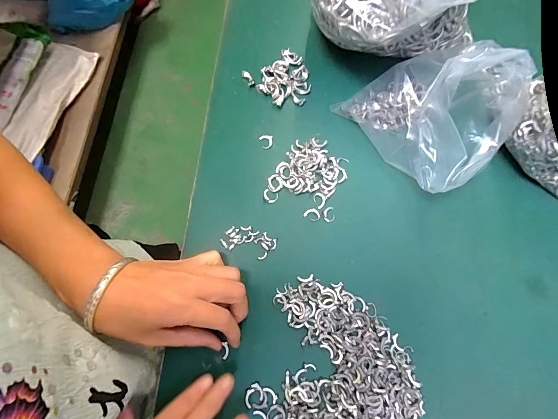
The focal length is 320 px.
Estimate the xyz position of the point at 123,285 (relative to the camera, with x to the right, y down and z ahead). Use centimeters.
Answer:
(-11.4, 5.6, 23.7)

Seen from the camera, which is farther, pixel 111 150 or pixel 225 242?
pixel 111 150

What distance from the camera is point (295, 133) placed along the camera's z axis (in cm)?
32.2

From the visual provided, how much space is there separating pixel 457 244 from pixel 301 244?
0.460 ft

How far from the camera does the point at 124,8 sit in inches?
38.20

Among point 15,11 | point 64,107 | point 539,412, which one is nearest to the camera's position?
point 539,412

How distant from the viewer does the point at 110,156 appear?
1.149 meters

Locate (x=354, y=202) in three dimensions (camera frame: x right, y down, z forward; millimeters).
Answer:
(70, -7, 303)

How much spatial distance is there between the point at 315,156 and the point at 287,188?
1.58 inches

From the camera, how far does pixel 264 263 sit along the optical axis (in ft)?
0.958

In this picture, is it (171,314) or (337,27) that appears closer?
(171,314)

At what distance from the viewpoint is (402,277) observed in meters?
0.287

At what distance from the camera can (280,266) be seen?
0.953 feet

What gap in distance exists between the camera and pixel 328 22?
26.9cm

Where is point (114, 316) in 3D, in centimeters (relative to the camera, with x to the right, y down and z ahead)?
(-11.5, 7.5, 22.7)

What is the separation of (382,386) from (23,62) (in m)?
1.158

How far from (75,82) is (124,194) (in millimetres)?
367

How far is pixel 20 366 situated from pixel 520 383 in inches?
13.30

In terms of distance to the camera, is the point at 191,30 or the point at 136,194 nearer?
the point at 136,194

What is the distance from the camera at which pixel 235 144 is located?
32.8cm

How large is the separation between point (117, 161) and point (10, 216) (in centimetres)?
97.4

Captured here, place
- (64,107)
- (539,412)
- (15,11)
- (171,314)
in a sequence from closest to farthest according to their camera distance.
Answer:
(171,314) < (539,412) < (64,107) < (15,11)

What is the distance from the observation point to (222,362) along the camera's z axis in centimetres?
27.3
